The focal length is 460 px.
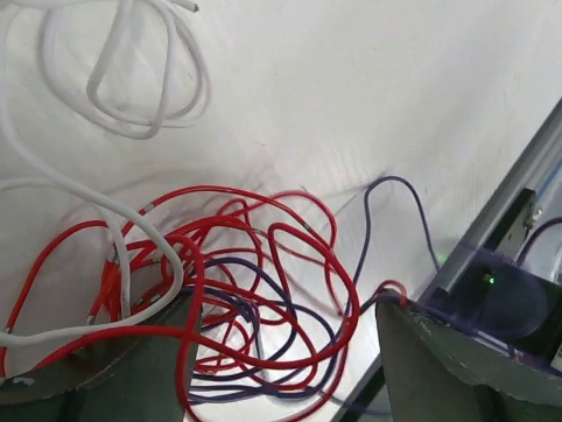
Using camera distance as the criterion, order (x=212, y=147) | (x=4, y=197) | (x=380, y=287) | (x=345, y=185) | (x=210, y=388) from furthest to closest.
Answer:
(x=380, y=287)
(x=345, y=185)
(x=210, y=388)
(x=212, y=147)
(x=4, y=197)

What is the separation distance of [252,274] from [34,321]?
0.07 meters

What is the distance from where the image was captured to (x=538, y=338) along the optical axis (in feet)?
1.07

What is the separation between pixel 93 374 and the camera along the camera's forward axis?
0.08 m

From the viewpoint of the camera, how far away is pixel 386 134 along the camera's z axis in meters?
0.20

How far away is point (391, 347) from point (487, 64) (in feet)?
0.63

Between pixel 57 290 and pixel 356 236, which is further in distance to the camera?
pixel 356 236

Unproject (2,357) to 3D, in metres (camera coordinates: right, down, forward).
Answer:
(-0.066, 0.035, 0.107)

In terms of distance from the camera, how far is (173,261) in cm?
12.4

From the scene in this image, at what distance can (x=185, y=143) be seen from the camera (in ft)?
0.41

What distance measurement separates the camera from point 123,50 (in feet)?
0.34

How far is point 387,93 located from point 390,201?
0.06 m

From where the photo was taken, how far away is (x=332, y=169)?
7.05 inches

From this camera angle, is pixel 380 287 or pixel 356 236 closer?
pixel 356 236

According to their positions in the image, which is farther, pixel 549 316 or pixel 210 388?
pixel 549 316

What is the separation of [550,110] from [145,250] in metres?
0.36

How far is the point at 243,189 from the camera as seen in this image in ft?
0.48

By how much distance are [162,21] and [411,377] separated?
0.10 m

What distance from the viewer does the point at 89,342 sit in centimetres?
9.6

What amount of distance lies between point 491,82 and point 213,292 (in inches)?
8.15

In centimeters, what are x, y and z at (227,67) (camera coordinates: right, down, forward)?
(-1.4, -3.9, 12.7)

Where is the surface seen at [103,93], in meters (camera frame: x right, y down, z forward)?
(-0.040, -0.026, 0.105)

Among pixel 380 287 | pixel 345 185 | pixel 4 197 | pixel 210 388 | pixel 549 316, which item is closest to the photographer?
pixel 4 197
